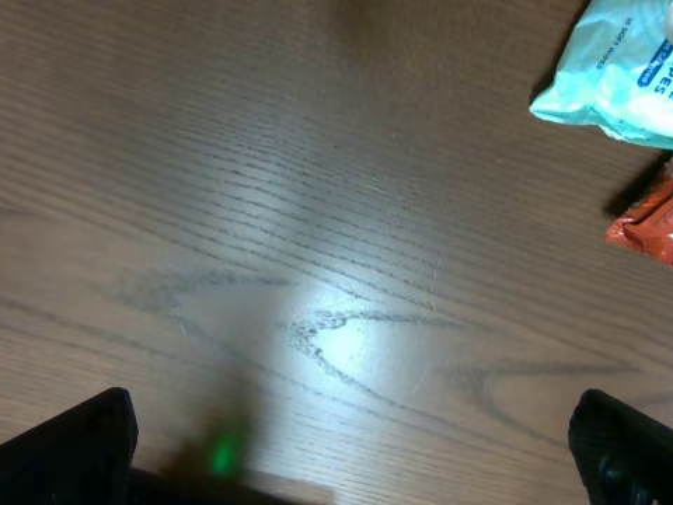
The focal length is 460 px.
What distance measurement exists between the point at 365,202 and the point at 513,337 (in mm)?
125

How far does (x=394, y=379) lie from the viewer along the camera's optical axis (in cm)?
29.3

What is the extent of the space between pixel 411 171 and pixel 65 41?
177 millimetres

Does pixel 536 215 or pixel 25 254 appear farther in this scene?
pixel 25 254

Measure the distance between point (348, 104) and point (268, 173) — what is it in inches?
2.13

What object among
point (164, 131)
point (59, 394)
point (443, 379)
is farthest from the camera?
point (59, 394)

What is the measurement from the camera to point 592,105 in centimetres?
19.6

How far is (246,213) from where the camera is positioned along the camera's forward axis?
24.9 centimetres

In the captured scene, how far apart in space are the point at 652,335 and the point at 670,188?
102 mm

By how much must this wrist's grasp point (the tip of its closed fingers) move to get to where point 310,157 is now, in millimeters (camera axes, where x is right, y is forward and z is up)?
(-15, 139, 82)

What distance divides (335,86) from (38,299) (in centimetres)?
22.1

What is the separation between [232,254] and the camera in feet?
0.854

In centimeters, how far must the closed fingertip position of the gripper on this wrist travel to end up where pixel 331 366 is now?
20.0

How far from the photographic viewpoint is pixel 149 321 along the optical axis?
0.933ft

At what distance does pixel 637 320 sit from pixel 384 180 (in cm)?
17.5

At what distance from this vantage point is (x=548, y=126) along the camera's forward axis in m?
0.220

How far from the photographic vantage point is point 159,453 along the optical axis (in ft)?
1.101

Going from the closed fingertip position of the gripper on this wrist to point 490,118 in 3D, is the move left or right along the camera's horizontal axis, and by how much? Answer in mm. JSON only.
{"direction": "right", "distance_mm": 73}

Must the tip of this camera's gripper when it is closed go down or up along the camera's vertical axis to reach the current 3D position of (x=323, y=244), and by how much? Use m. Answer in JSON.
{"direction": "up", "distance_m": 0.038}

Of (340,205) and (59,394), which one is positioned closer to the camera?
(340,205)

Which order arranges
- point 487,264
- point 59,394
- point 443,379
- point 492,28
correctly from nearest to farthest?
1. point 492,28
2. point 487,264
3. point 443,379
4. point 59,394

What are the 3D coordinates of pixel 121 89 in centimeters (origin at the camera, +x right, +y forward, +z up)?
(-10.5, 22.4, 8.0)

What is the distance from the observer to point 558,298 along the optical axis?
0.260 metres

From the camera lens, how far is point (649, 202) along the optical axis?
22.1cm

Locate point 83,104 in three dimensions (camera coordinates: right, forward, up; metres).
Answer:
(-0.126, 0.229, 0.074)

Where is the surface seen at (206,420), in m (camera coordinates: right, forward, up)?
(-0.090, 0.318, -0.116)
